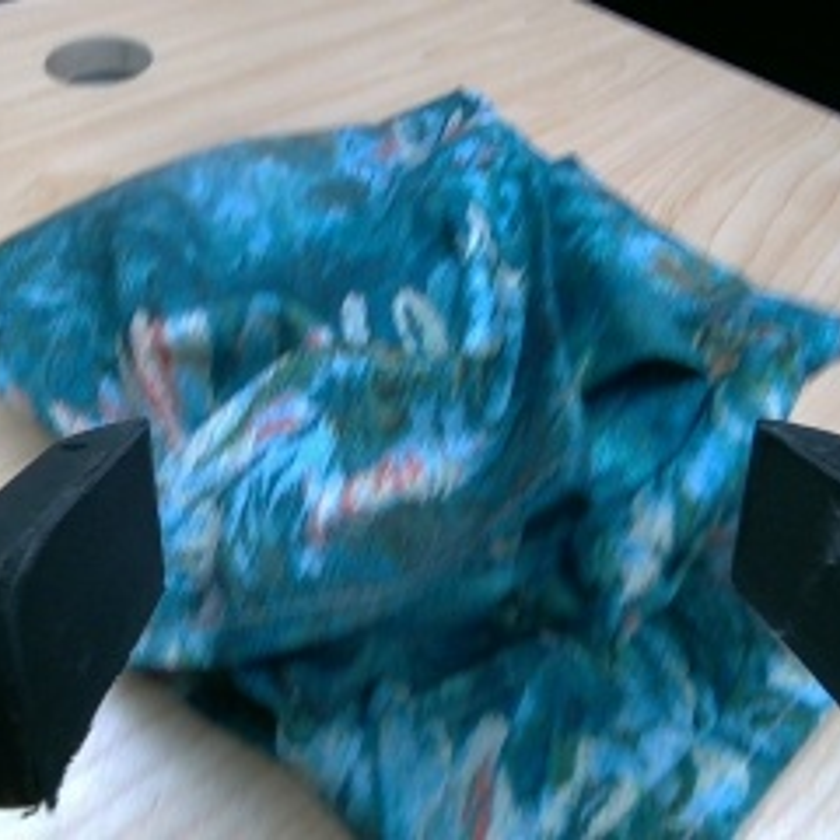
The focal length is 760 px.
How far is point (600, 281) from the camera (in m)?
0.16
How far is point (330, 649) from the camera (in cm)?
13.4
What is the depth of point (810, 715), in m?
0.17
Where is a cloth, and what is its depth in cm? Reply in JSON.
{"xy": [449, 376], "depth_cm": 15.1}
